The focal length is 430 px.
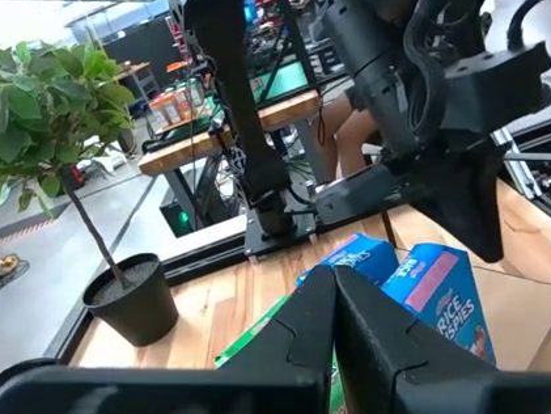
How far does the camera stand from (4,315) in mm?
3055

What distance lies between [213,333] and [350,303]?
54.8 centimetres

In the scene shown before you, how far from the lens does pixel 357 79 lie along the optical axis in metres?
0.290

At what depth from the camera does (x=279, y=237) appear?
718 millimetres

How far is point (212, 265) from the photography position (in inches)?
29.15

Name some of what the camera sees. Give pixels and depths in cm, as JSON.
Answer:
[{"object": "boxes", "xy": [439, 294], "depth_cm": 27.9}]

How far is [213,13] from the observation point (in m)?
0.501

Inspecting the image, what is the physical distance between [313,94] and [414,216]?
45.87 inches

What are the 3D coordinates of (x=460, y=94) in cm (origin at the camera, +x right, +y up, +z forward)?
(10.3, 6.3, 23.2)

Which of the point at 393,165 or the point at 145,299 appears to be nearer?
the point at 393,165

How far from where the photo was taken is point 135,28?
4.527m

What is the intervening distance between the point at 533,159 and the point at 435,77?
0.537 ft

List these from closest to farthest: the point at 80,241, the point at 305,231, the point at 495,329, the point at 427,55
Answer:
the point at 427,55
the point at 495,329
the point at 305,231
the point at 80,241

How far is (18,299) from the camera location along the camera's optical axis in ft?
10.451

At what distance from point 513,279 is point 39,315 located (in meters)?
3.079

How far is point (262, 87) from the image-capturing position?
180.5cm

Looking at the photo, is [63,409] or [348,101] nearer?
[63,409]

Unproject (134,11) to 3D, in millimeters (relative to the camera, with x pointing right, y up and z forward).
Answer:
(-1490, 2070, 4560)
